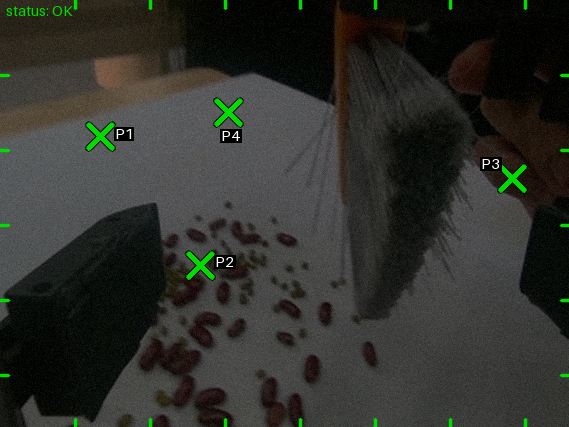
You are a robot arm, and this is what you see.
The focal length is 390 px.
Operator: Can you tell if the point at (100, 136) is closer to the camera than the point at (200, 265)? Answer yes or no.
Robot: no
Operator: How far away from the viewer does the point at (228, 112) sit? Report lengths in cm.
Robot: about 47.2 cm
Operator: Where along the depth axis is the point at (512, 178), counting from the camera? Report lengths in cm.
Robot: about 15.3 cm
